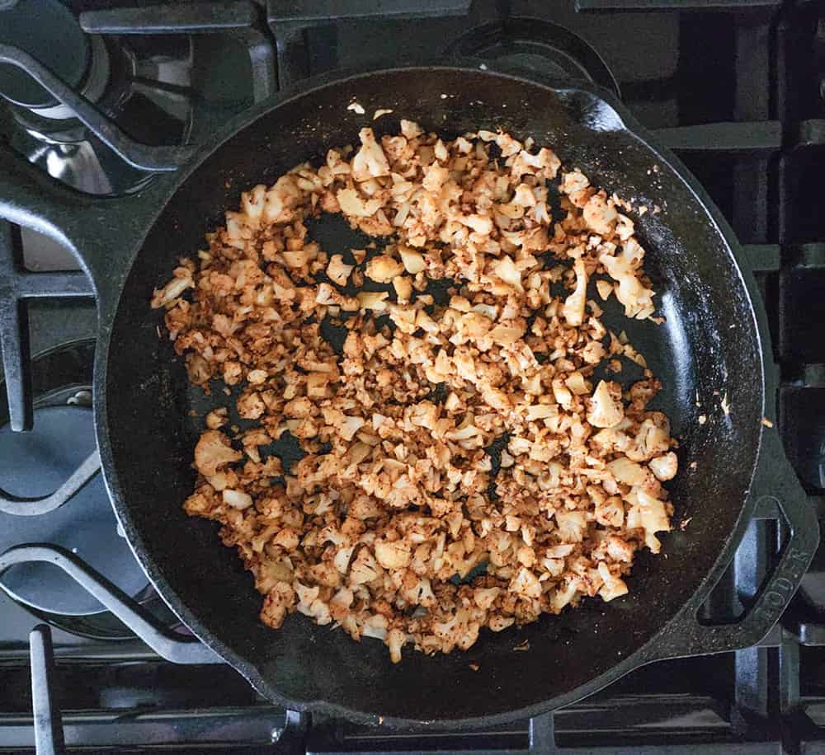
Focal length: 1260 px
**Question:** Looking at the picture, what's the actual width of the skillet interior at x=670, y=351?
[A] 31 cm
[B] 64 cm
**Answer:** [A]

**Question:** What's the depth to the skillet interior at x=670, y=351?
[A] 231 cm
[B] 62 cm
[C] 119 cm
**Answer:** [B]

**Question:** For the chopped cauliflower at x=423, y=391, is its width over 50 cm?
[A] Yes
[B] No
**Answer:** [B]

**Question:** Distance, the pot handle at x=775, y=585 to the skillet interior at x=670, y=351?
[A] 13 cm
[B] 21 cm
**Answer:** [A]

